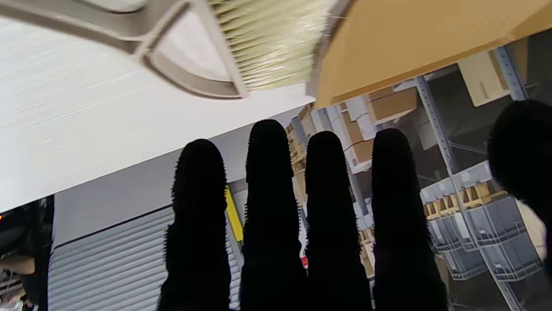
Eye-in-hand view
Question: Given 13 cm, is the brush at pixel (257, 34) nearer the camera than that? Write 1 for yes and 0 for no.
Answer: 0

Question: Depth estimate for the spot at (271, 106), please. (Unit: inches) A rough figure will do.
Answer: 16 in

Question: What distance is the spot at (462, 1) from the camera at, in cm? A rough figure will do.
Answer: 26 cm

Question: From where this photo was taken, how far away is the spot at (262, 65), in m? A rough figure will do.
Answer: 0.27 m

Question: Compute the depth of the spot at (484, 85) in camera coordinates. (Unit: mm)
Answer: 631 mm

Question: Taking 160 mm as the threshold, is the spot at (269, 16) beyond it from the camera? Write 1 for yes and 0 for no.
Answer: 1

